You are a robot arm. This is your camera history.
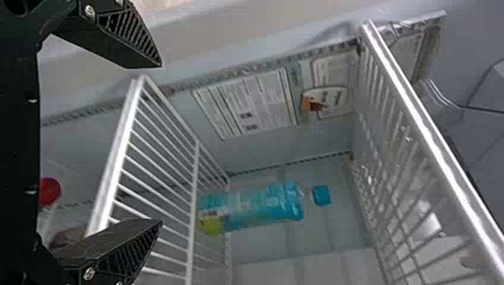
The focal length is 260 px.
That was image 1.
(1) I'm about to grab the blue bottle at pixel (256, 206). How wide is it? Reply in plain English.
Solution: To grasp the blue bottle at pixel (256, 206), the gripper must open about 2.1 in.
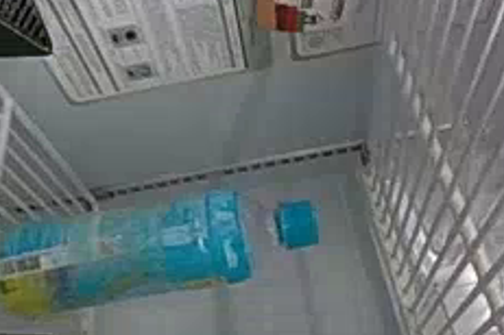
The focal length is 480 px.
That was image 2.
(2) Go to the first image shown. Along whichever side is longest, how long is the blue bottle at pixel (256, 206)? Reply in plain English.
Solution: The span of the blue bottle at pixel (256, 206) along its longest direction is 6.2 in.
